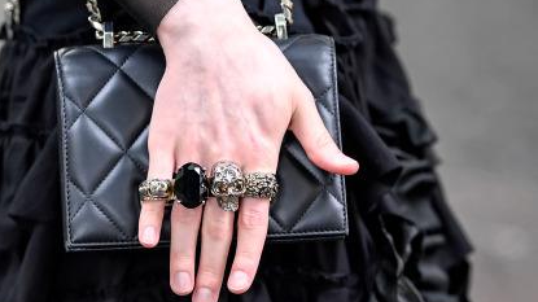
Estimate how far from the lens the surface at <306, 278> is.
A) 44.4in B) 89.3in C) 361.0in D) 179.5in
A)

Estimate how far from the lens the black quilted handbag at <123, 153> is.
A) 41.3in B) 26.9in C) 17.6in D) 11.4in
A)

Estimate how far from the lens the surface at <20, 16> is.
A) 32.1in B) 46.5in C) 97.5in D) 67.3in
B)

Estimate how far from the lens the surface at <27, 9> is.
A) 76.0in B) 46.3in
B)

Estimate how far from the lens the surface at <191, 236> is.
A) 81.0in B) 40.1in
B)

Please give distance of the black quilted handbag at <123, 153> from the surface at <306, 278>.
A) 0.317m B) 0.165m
B)

